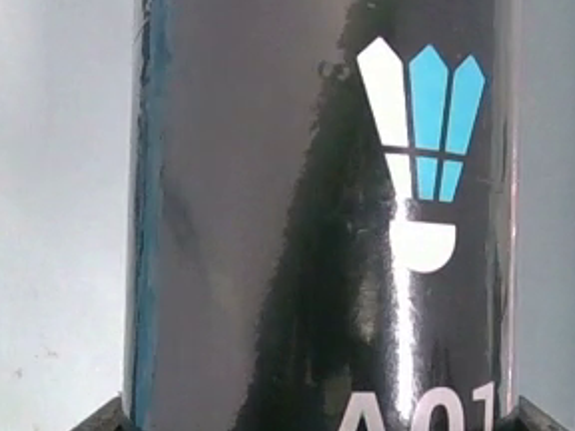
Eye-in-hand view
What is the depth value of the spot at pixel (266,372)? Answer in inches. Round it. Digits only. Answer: 4
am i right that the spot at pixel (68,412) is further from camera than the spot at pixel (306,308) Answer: yes
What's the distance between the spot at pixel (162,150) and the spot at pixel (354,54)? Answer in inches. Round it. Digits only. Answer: 1
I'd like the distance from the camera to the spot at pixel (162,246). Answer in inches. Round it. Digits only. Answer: 4
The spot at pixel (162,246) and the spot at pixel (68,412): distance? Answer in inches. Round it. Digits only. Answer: 7
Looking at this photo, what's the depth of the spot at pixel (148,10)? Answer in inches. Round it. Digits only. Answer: 5
